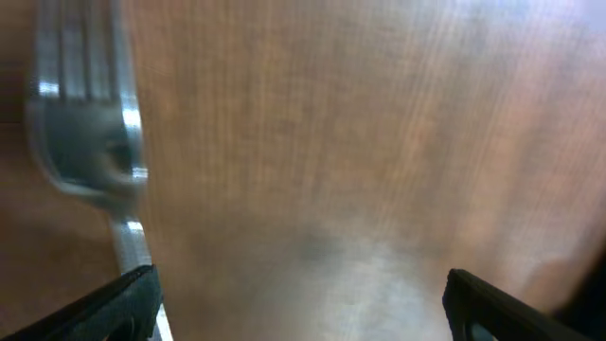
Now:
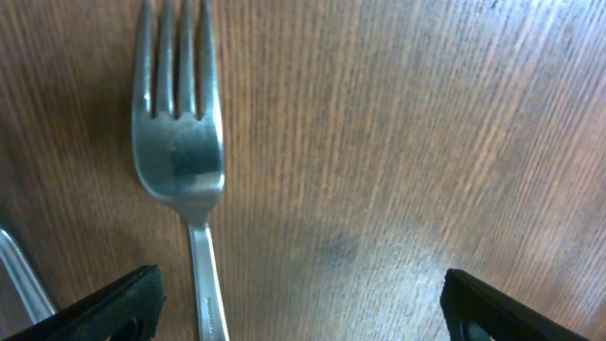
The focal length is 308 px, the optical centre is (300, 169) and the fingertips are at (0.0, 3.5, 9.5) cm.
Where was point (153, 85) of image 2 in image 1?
[60, 71]
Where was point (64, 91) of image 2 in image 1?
out of view
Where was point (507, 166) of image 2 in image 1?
[432, 153]
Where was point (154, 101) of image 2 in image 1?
[63, 88]
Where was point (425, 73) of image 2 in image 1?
[346, 61]
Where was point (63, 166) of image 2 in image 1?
out of view
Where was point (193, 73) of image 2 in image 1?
[105, 60]
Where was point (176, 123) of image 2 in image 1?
[86, 111]
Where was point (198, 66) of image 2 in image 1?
[110, 53]
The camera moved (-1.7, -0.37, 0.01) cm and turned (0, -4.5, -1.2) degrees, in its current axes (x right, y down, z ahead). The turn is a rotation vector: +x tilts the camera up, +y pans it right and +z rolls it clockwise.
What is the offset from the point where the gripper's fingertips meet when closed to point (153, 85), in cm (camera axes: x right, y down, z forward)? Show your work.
Same point in image 1: (60, 71)
Lens distortion: small
Corrected for the turn = (60, 71) rotated by (0, 4.5, 1.2) degrees = (99, 72)
Disparity in x = 99 - 153 = -54 px
Pixels from centre = 99 - 300 = -201 px
Depth = (focal length * move right - pixels from centre * move ahead) / disparity = (308 * (-1.7) - (-201) * 0.01) / (-54) = (-523.6 - (-2.01)) / (-54) = -521.59 / (-54) = 9.7 cm
Right of the camera = (x - centre x) * depth / focal length = (153 - 300) * 9.7 / 308 = -4.6 cm
Down from the camera = (y - centre y) * depth / focal length = (85 - 169) * 9.7 / 308 = -2.6 cm
From the fingertips = (right, down, depth) - fingertips = (-4.6, -2.6, 9.7) - (0.0, 3.5, 9.5) = (-4.6, -6.1, 0.2) cm
Between the fingers? no
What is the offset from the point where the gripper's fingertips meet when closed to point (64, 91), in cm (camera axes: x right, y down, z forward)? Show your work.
Same point in image 1: out of view, so can't triangulate
Depth by eye ~ 9.7 cm
Right of the camera = (x - centre x) * depth / focal length = (64 - 300) * 9.7 / 308 = -7.4 cm
Down from the camera = (y - centre y) * depth / focal length = (91 - 169) * 9.7 / 308 = -2.5 cm
From the fingertips = (right, down, depth) - fingertips = (-7.4, -2.5, 9.7) - (0.0, 3.5, 9.5) = (-7.4, -6.0, 0.2) cm
Between the fingers? no
